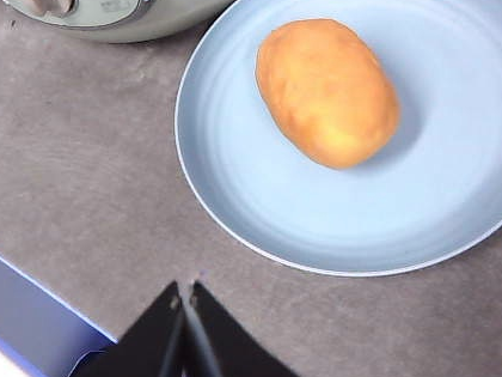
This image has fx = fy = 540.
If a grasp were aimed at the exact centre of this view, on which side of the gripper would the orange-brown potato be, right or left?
right
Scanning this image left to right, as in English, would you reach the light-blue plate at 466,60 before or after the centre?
after
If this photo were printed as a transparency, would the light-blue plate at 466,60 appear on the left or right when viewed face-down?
left
